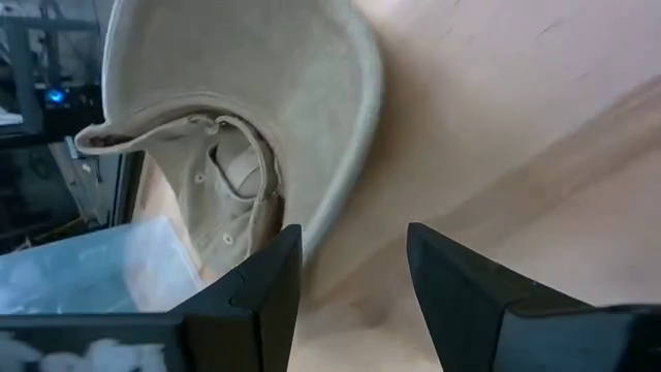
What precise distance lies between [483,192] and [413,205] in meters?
0.033

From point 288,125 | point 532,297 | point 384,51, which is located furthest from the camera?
point 288,125

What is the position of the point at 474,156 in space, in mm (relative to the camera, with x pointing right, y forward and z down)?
(58, 132, -12)

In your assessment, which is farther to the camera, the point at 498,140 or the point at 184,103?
the point at 184,103

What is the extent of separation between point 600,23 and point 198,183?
26.1 cm

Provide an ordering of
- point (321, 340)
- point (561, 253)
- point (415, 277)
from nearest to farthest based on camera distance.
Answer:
point (415, 277)
point (561, 253)
point (321, 340)

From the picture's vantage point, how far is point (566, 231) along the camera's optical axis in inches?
4.61

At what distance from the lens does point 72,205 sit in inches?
138.36

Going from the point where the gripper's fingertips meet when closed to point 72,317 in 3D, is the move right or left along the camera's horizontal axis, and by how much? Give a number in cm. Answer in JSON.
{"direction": "left", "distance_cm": 3.7}

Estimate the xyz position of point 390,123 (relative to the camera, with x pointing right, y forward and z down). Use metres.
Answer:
(0.029, 0.155, -0.029)

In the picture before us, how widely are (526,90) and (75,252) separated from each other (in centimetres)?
36.6

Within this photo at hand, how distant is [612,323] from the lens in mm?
39

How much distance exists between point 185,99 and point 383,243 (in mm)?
154

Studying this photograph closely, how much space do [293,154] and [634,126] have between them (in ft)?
0.486

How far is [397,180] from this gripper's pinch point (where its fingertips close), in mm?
59

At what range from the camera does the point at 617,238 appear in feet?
0.354

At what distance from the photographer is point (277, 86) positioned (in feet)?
0.625

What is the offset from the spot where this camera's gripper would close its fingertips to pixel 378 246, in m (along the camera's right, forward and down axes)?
(0.016, 0.070, 0.013)

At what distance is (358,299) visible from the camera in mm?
200

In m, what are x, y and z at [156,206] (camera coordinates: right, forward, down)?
(-0.191, 0.371, 0.022)

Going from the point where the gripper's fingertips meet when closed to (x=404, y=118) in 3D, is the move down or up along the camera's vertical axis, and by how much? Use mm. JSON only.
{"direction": "up", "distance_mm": 49}

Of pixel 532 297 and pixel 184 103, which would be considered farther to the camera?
pixel 184 103

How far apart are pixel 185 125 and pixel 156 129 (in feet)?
0.067

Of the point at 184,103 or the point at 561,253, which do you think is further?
the point at 184,103

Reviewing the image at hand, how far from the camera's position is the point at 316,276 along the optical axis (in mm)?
223

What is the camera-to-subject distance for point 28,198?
10.748ft

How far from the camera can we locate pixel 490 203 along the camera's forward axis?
13.3cm
